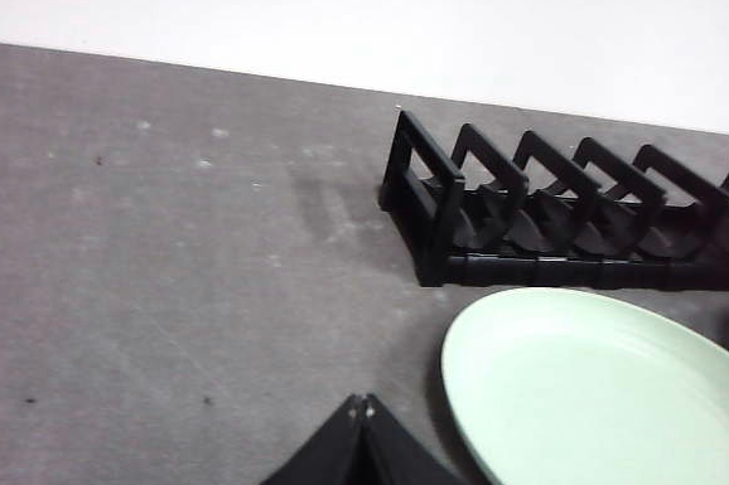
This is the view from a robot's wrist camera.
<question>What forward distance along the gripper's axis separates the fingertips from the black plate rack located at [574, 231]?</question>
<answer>Approximately 0.30 metres.</answer>
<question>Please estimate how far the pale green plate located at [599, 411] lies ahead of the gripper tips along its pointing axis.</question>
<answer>Approximately 0.15 metres.</answer>
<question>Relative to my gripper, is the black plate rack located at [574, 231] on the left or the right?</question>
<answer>Right.</answer>
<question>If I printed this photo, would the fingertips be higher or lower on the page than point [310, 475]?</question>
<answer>Higher.</answer>
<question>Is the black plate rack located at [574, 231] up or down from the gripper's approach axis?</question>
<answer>Down.</answer>
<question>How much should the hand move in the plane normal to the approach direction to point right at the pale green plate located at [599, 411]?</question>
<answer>0.13 metres to the right, 0.09 metres down.</answer>
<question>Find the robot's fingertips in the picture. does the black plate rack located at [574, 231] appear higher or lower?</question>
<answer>Higher.</answer>
